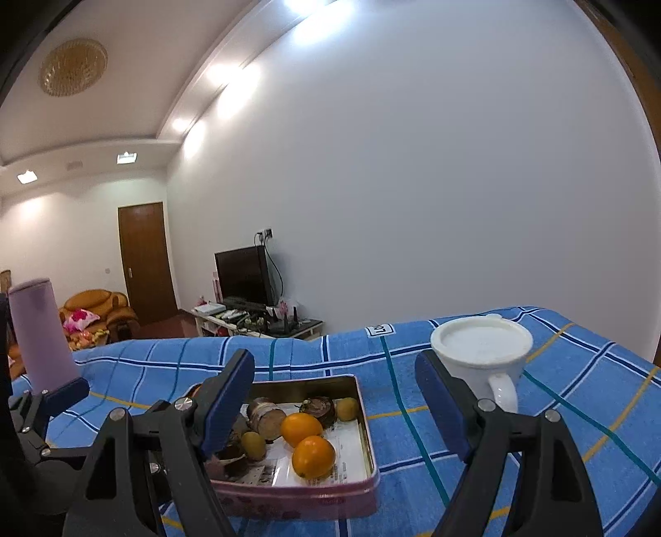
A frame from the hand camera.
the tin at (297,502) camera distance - 4.9 in
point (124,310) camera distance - 103.4 in
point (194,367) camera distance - 12.9 in
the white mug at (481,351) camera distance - 7.5 in
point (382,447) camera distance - 8.2 in
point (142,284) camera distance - 135.8 in
